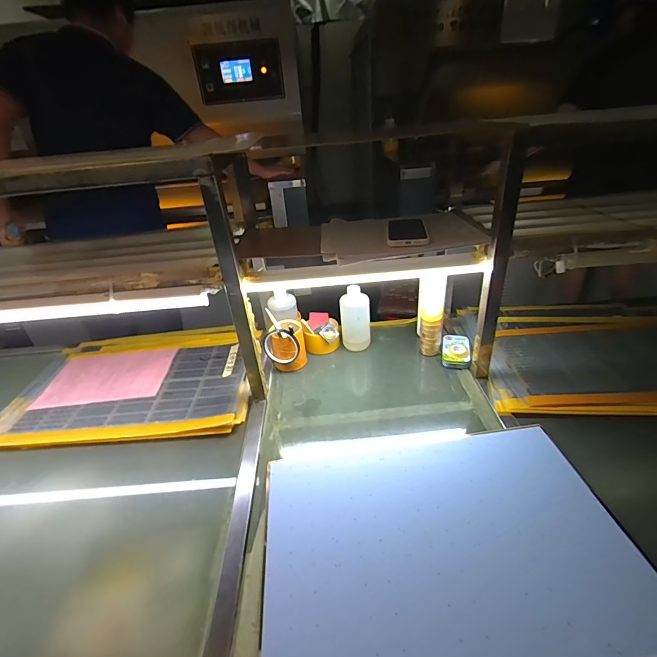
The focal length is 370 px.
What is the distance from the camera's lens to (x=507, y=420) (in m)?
0.745

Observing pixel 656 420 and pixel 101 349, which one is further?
pixel 101 349

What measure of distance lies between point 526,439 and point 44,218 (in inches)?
62.94

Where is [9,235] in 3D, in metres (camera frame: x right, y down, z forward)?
(-1.059, -0.310, 1.223)

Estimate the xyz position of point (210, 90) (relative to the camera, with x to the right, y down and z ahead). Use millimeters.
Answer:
(-607, -1220, 1890)

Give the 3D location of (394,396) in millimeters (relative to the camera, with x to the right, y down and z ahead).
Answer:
(149, 152, 826)

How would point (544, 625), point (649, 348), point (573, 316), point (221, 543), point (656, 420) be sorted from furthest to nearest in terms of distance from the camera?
point (573, 316) → point (649, 348) → point (656, 420) → point (221, 543) → point (544, 625)

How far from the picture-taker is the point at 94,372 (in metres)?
0.959

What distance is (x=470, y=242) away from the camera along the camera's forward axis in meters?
0.750

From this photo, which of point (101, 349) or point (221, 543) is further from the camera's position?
point (101, 349)

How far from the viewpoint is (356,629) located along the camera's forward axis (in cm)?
45.9

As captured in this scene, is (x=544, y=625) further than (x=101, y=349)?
No

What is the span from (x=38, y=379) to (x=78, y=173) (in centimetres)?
63.5

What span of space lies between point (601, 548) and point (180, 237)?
3.366 feet

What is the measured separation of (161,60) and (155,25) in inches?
5.18

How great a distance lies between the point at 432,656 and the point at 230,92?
7.458 feet

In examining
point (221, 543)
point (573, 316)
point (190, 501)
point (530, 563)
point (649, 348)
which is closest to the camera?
point (530, 563)

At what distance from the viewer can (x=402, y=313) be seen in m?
1.079

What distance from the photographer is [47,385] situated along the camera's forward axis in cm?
92.8

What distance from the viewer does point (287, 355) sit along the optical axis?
89.0 cm

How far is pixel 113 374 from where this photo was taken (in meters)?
0.941

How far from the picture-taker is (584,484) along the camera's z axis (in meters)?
0.598

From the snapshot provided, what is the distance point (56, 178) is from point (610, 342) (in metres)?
1.264
